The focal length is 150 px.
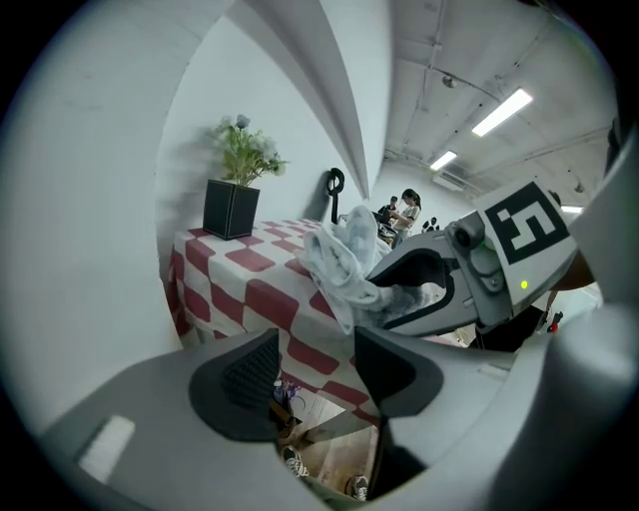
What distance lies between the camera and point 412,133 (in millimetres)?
2578

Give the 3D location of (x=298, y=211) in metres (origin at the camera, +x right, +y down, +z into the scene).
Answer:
(-0.122, -0.270, 0.906)

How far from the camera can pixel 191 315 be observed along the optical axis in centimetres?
28.0

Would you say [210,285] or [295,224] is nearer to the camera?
[210,285]

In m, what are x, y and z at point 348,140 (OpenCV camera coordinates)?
(0.271, -0.994, 1.109)

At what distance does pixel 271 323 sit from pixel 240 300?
0.06 meters

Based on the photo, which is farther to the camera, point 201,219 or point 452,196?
point 452,196

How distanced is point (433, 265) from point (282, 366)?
0.27 metres

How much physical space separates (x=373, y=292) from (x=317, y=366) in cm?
14.4

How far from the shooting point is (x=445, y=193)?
3800mm

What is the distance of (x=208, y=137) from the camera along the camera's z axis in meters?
0.27

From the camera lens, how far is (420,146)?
2.94m

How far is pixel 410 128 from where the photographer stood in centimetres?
244.1

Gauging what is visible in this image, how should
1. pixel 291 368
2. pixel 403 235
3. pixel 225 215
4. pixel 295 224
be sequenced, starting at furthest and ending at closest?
pixel 403 235
pixel 295 224
pixel 225 215
pixel 291 368

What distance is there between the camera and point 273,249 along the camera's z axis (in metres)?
0.34

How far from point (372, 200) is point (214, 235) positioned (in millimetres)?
5138

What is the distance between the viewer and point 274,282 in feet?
0.72

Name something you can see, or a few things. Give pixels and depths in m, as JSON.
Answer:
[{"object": "towel", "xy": [339, 262], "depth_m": 0.192}]
